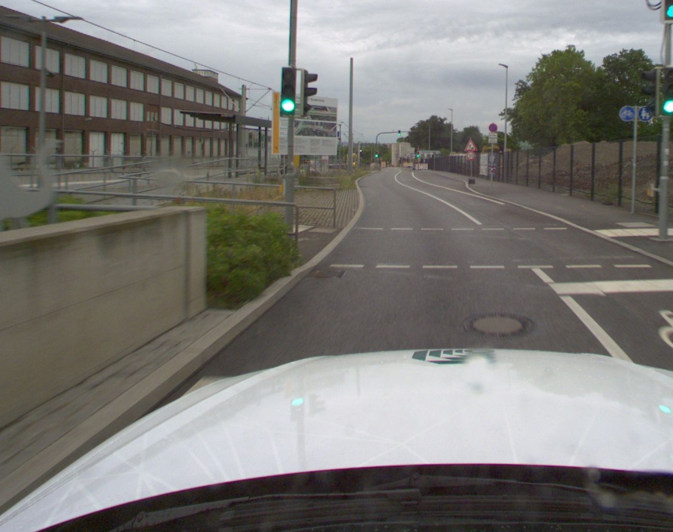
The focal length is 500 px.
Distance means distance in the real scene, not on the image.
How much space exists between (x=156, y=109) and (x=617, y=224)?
81.3 m

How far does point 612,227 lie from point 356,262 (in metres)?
5.73

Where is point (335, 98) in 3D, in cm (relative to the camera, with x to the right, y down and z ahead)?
(1, -871, 2634)

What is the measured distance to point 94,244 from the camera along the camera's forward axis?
3.87 metres

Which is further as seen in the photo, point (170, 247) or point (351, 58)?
point (351, 58)

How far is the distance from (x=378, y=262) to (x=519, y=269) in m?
2.12

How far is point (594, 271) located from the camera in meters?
6.31

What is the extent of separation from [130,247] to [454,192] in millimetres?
20224

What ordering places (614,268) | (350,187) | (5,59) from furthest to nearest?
(5,59) > (350,187) > (614,268)

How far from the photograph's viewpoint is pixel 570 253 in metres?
7.62

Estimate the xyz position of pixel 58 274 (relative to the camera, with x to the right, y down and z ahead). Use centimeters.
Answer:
(-164, 1, 361)

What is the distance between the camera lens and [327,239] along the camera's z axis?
1009 centimetres

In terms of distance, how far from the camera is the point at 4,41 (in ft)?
179

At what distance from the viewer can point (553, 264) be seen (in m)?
6.89

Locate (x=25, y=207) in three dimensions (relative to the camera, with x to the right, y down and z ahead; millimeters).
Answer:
(-2722, -586, 5290)

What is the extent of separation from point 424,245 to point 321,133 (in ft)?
60.8

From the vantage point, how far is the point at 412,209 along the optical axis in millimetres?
15441

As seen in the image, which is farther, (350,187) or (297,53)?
(350,187)

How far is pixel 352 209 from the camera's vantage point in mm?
15774

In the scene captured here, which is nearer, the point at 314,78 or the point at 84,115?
the point at 314,78

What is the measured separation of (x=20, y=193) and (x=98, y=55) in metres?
71.4

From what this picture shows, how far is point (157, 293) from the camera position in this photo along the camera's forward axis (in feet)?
15.4

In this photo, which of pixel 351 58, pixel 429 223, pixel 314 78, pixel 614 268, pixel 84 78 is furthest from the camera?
pixel 84 78
